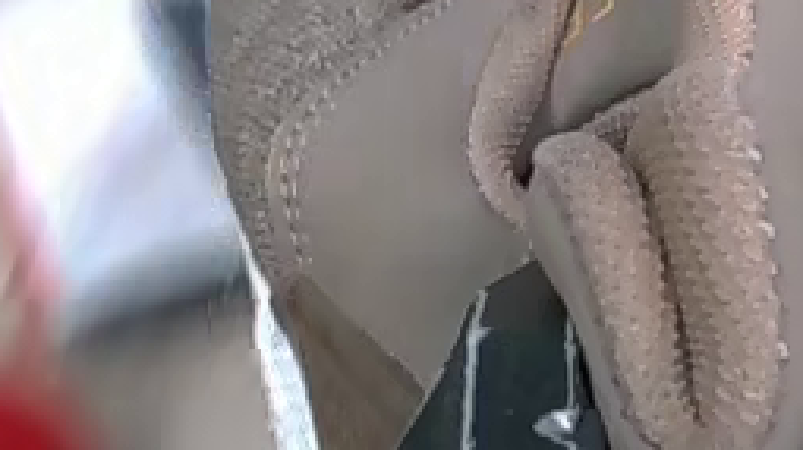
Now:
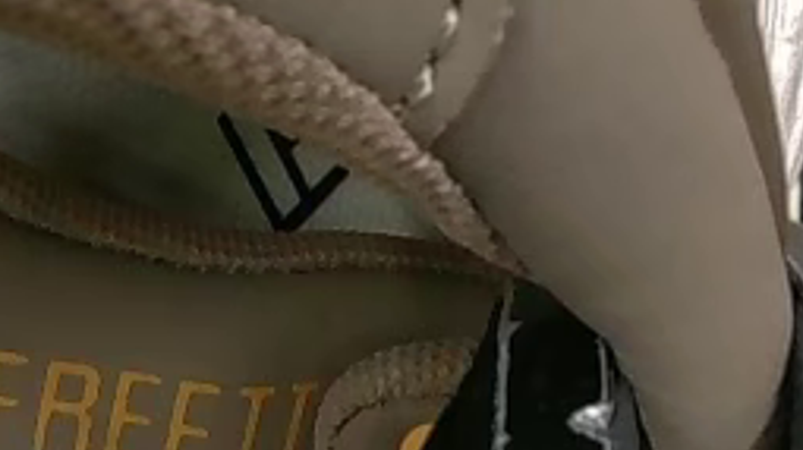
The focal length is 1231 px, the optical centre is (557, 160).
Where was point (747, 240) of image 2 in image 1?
moved
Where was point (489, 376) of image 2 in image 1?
on the gripper
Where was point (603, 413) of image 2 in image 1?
on the gripper
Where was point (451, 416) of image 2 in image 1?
on the gripper
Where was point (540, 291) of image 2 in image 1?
on the gripper
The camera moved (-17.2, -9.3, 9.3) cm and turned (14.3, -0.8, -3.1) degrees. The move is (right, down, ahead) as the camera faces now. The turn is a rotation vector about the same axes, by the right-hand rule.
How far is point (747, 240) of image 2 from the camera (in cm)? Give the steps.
In image 1: it moved, so can't triangulate
Depth by eye ~ 7.2 cm
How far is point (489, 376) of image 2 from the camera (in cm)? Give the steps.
In image 1: it moves with the camera, so can't triangulate
Depth by eye ~ 7.1 cm
